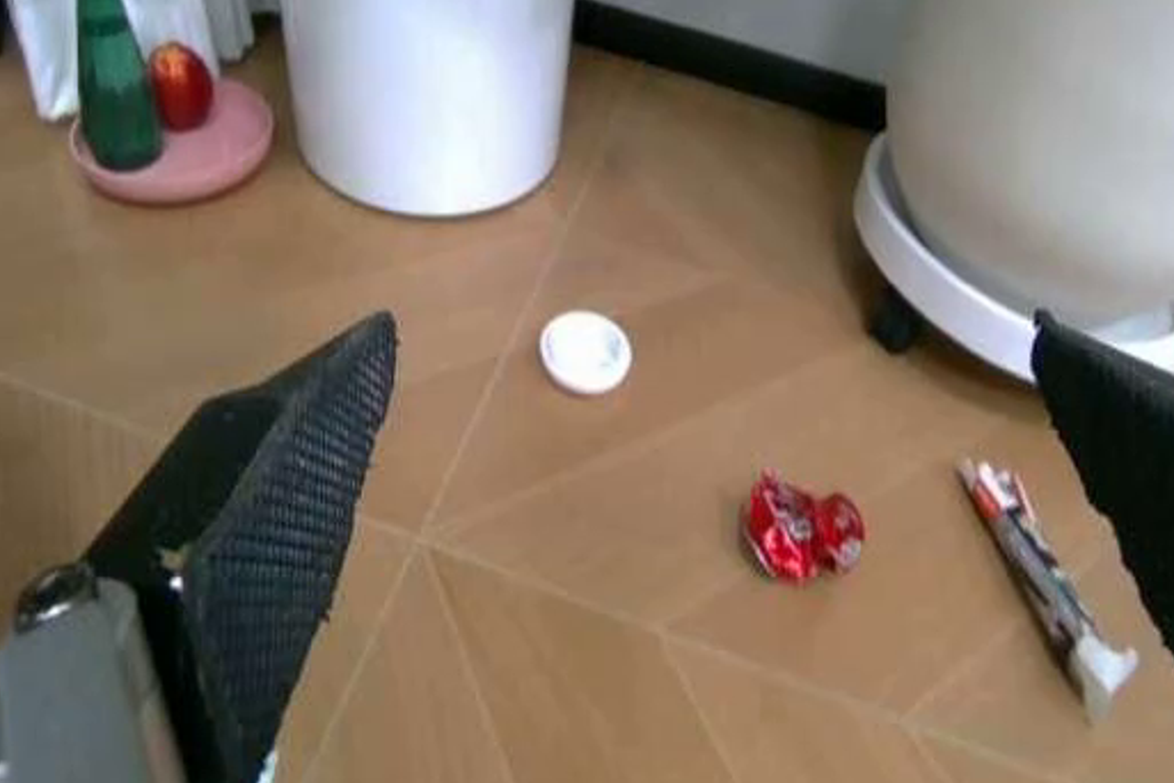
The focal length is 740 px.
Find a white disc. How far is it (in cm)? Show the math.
Pixel: (582, 344)
Edge pixels: (541, 353), (630, 353)
Span in pixels = 630 - 541 = 89 px
Physical span ≈ 9.1 cm
Depth = focal length * physical span / span in pixels = 740 * 9.1 / 89 = 75.7 cm
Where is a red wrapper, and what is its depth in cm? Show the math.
Pixel: (802, 536)
Edge pixels: (742, 515), (859, 553)
Span in pixels = sqrt((859 - 742)^2 + (553 - 515)^2) = 123 px
Physical span ≈ 9.9 cm
Depth = focal length * physical span / span in pixels = 740 * 9.9 / 123 = 59.6 cm
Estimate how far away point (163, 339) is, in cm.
69.7
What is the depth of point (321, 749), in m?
0.49
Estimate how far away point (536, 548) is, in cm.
61.4
